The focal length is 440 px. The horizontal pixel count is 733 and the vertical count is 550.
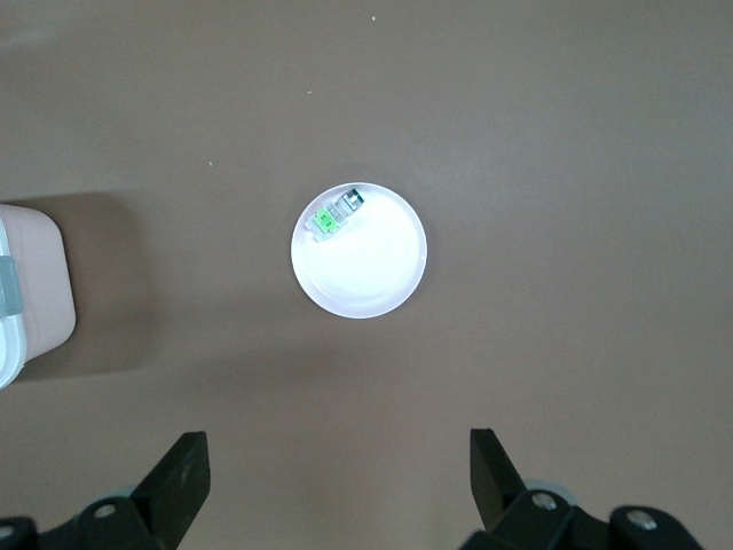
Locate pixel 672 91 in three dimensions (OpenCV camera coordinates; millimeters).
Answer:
(411, -251, 594)

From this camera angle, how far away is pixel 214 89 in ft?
1.961

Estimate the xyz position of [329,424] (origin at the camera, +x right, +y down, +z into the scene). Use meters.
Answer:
(-0.058, 0.216, 0.646)

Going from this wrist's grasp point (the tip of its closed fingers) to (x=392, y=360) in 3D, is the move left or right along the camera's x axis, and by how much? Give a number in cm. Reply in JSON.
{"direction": "right", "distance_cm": 4.4}

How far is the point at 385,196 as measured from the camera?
23.86 inches

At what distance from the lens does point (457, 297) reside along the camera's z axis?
62.6 cm

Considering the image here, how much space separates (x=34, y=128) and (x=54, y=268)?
19.9 cm

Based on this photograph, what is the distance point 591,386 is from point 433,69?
19.67 inches

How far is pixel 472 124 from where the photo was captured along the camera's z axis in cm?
60.1

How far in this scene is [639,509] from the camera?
0.319 feet

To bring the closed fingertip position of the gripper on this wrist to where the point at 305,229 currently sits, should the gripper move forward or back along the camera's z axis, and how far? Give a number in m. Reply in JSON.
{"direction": "forward", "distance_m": 0.442}

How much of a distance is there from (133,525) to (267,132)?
57.2cm

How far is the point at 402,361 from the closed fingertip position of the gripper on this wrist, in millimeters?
479

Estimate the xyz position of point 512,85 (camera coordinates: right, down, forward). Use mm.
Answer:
(194, -259, 595)

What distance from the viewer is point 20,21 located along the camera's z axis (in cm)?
59.0

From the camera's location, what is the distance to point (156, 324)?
63.3 centimetres

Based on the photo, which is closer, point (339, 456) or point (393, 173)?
point (393, 173)

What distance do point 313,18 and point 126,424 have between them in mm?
632

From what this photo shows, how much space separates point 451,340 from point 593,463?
0.931 ft

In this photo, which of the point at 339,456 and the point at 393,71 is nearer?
the point at 393,71

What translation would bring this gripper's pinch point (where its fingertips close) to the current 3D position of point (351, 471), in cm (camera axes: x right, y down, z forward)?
(-1.6, 22.8, 49.0)

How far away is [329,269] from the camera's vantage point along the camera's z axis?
621 mm

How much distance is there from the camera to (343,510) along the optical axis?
0.660 meters

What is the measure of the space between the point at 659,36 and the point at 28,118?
33.96 inches
